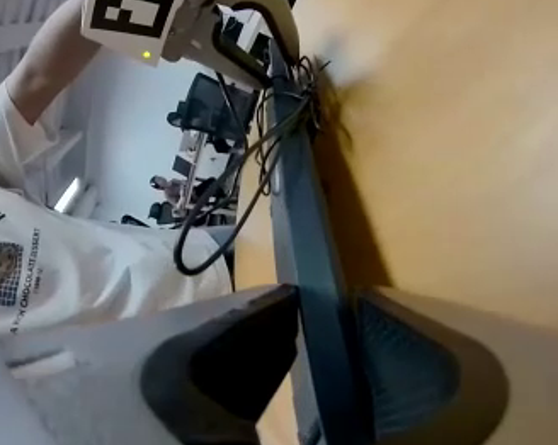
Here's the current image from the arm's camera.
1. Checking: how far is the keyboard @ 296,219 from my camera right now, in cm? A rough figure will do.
about 13 cm
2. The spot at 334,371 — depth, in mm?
about 102 mm
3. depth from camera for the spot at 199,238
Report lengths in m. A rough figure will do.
about 0.51 m
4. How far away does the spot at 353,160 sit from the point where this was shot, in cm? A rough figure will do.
about 17 cm
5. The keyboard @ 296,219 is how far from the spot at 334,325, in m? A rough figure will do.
about 0.05 m
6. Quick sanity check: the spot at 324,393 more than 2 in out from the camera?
yes
